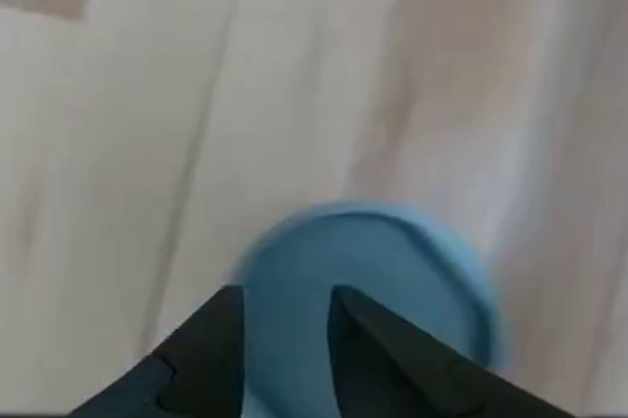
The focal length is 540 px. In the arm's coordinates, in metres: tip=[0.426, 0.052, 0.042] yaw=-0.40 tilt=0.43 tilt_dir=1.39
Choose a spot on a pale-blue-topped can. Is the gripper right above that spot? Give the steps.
Pale-blue-topped can: at (291, 316)
Going straight down, the gripper lands at: (291, 307)
Gap right in the picture ≈ 0.001 m
Gap up in the picture ≈ -0.002 m
Picture right, in the arm's axes = (cos(yaw), sin(yaw)) = (cos(-0.40), sin(-0.40)) = (0.921, -0.389)
Picture up, in the arm's axes = (-sin(yaw), cos(yaw)) = (0.389, 0.921)
Move = gap right · picture right + gap up · picture up = 0.001 · (0.921, -0.389) + (-0.002) · (0.389, 0.921) = (0.000, -0.002) m
New position = tip + move = (0.426, 0.052) + (0.000, -0.002) = (0.426, 0.050) m
Distance to move = √(0.000² + (-0.002)²) = 0.002 m
Lined up (within 0.02 m)? 0.002 < 0.02, so yes
